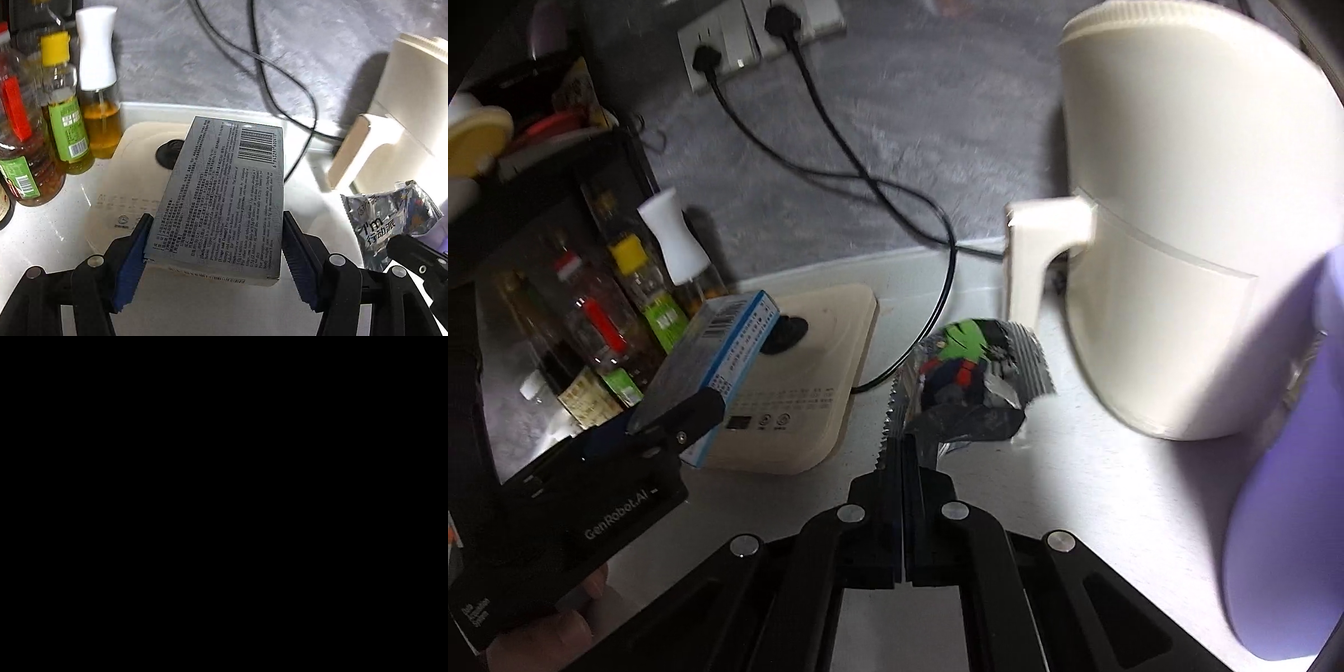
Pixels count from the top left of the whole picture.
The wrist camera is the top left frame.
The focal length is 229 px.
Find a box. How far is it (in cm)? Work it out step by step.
Location: (219, 199)
Edges: (165, 190), (283, 207)
Span in the image = sqrt((283 - 165)**2 + (207 - 190)**2) = 119 px
True span ~ 6.1 cm
Distance from the camera = focal length * true span / span in the image = 229 * 6.1 / 119 = 11.7 cm
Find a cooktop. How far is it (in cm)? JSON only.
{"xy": [125, 188], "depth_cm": 23.6}
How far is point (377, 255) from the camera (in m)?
0.130
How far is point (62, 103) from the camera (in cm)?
22.1
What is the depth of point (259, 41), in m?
0.293
